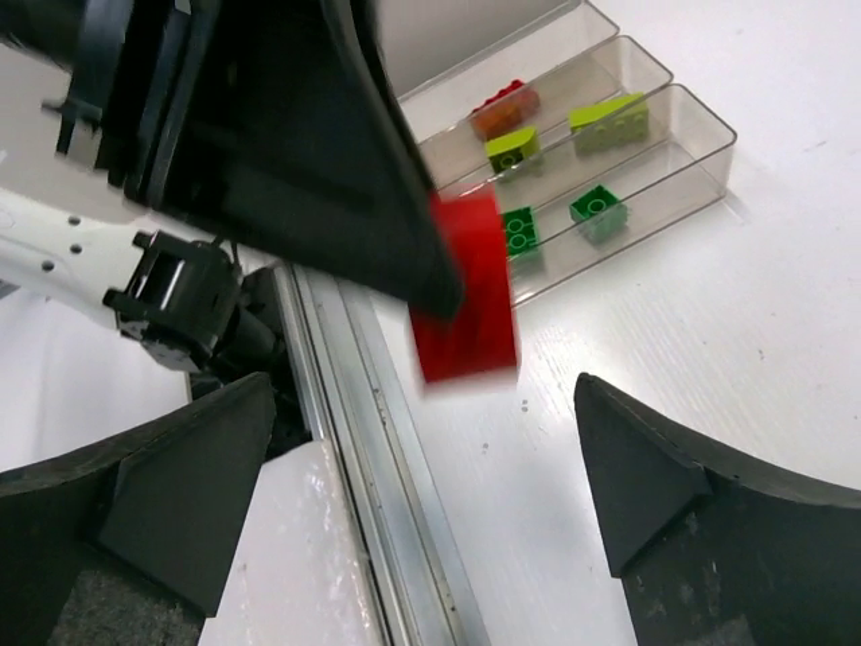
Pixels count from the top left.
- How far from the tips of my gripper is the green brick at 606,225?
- 28.7 centimetres.
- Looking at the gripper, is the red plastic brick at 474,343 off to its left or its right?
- Right.
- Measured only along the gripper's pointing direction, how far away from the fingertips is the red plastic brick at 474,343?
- 1.2 centimetres.
